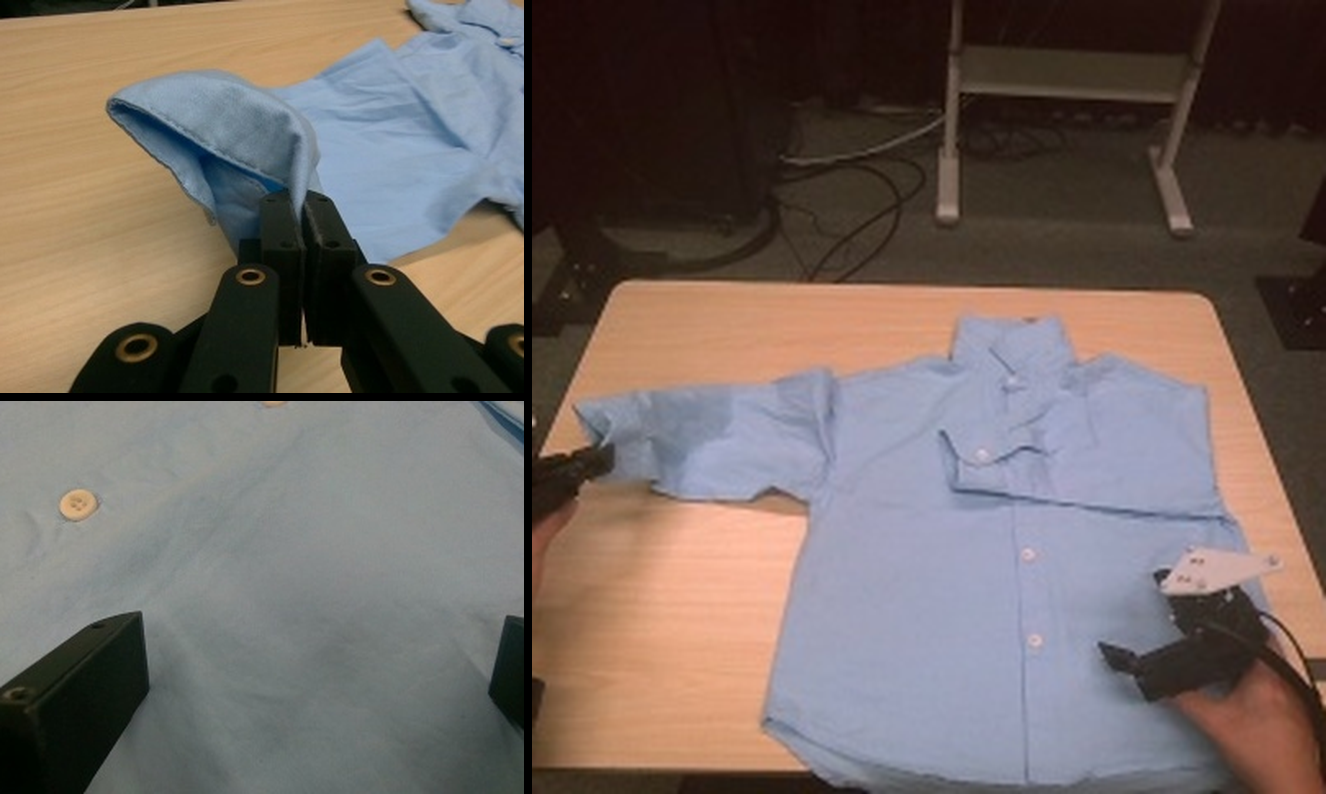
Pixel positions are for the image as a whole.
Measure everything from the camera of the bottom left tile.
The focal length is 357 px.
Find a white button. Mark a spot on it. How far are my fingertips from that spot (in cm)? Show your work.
Where the fingertips would meet: at (310, 617), depth ≈ 11.2 cm
White button: at (78, 502), depth ≈ 12.0 cm
Forward = object depth − fingertip depth = 12.0 − 11.2 = 0.8 cm
Right of the fingertips ≈ -7.8 cm
Down from the fingertips ≈ -3.8 cm
Total distance = √(forward² + right² + down²) = √(0.8² + (-7.8)² + (-3.8)²) = 8.7 cm
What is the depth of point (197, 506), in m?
0.120
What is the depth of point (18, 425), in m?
0.139
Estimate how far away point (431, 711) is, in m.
0.090
